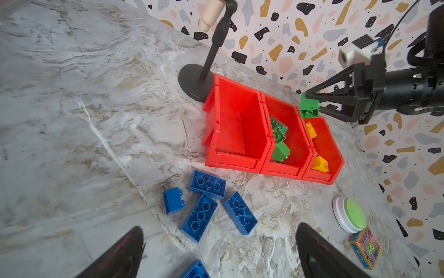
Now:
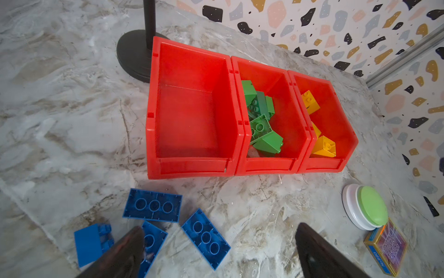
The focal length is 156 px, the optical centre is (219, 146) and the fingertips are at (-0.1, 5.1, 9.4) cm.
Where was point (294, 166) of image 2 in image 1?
[300, 173]
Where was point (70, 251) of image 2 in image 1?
[153, 206]
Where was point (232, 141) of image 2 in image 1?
[261, 147]
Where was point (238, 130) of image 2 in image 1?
[267, 140]
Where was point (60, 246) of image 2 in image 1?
[147, 201]
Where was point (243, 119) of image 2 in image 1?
[270, 134]
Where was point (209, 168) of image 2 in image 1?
[244, 164]
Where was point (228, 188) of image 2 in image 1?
[252, 183]
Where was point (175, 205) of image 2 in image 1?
[222, 186]
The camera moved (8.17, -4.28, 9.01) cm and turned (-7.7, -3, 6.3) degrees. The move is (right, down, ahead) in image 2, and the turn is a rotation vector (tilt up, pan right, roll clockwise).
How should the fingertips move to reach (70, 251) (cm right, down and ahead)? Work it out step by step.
In image 1: (153, 206)
Lens distortion: small
Without the rotation = (153, 206) rotated by (7.7, 3, -6.3) degrees = (170, 188)
Shift in x = 170 - 70 = 100 px
Pixels from centre = 170 - 219 = -49 px
Depth = (focal length × move right - pixels from centre × move ahead) / shift = (156 × 8.17 - (-49) × 9.01) / 100 = (1274.52 - (-441.49)) / 100 = 1716.01 / 100 = 17.2 cm
Right of the camera ≈ -16.5 cm
Down from the camera ≈ 10.8 cm
Offset = (right, down, depth) - fingertips = (-16.5, 10.8, 17.2) - (-0.1, 5.1, 9.4) = (-16.4, 5.7, 7.8) cm
If I closed now, would that point be between the fingertips? no
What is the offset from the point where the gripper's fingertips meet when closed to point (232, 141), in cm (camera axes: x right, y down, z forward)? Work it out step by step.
In image 1: (261, 147)
Lens distortion: small
Without the rotation = (261, 147) rotated by (7.7, 3, -6.3) degrees = (269, 121)
Shift in x = 269 - 232 = 37 px
Pixels from centre = 269 - 219 = 50 px
Depth = (focal length × move right - pixels from centre × move ahead) / shift = (156 × 8.17 - 50 × 9.01) / 37 = (1274.52 - 450.5) / 37 = 824.02 / 37 = 22.3 cm
Right of the camera = (x - centre x) × depth / focal length = (232 - 219) × 22.3 / 156 = 1.9 cm
Down from the camera = (y - centre y) × depth / focal length = (141 - 146) × 22.3 / 156 = -0.7 cm
Offset = (right, down, depth) - fingertips = (1.9, -0.7, 22.3) - (-0.1, 5.1, 9.4) = (2.0, -5.8, 12.9) cm
If I closed now, would that point be between the fingertips? no
